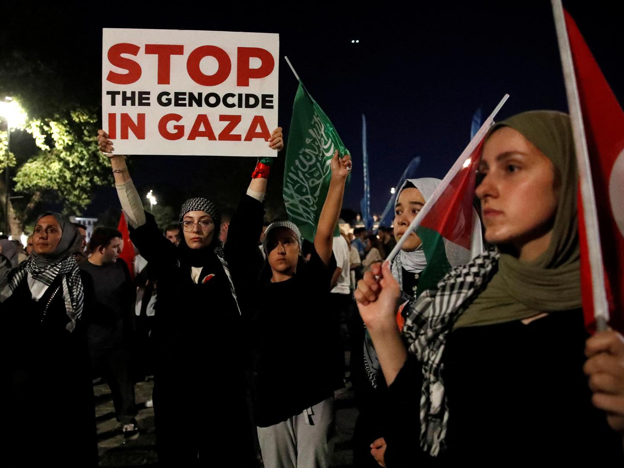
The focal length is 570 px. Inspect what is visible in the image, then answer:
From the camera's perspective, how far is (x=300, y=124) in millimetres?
4559

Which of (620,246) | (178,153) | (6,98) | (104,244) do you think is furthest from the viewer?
(6,98)

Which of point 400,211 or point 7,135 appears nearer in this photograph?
point 400,211

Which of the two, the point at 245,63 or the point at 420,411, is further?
the point at 245,63

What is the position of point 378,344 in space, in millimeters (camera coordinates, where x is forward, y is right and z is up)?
(1967, 230, -386)

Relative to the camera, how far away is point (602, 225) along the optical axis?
5.21 ft

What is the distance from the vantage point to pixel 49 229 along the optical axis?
4.79 m

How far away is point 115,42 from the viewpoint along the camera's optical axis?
391 centimetres

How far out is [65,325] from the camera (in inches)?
179

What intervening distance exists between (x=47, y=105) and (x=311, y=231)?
2407 centimetres

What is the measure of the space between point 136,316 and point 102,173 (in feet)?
66.5

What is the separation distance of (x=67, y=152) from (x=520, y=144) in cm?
2697

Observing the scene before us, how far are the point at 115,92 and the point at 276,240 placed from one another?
59.8 inches

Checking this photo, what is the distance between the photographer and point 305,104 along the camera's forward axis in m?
4.63

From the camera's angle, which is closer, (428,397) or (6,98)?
(428,397)

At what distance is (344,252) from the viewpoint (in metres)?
9.53

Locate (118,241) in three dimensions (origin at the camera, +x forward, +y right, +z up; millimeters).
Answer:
(6574, -2243, -83)

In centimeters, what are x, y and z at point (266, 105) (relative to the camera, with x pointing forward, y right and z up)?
(407, -33, 92)

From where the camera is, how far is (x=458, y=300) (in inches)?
71.0

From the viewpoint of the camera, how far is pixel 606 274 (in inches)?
61.3

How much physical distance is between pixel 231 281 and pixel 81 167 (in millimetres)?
24721

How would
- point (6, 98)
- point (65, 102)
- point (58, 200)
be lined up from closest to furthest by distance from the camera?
point (6, 98) → point (65, 102) → point (58, 200)

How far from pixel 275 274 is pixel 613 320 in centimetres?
271
